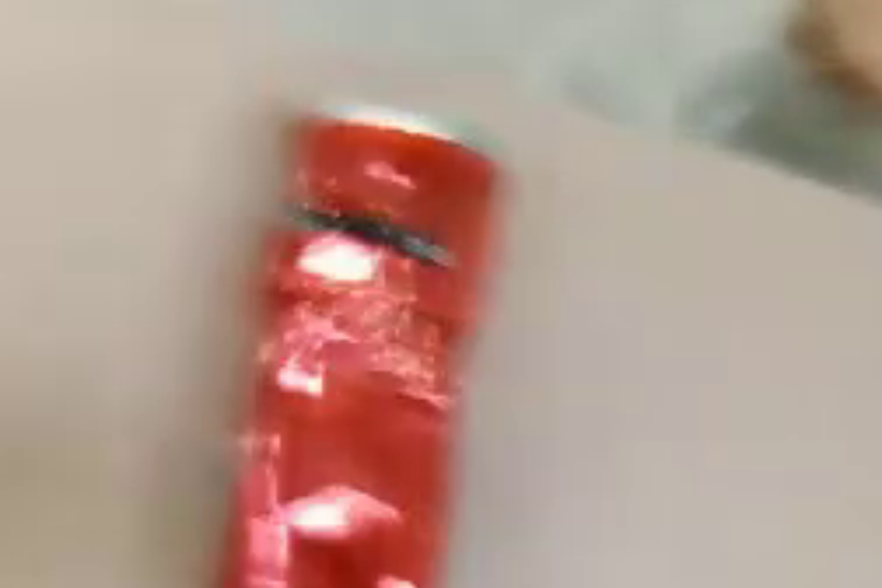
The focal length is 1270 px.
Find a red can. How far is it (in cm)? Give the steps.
Pixel: (376, 253)
Endpoints: (254, 379), (455, 410)
Size in the image = √((455 − 254)² + (410 − 379)²) = 203 px
True size ≈ 4.6 cm
Distance = focal length × true size / size in the image = 1270 × 4.6 / 203 = 28.8 cm
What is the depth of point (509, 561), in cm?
33.8
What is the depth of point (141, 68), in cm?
31.1
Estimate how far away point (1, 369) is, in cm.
29.8
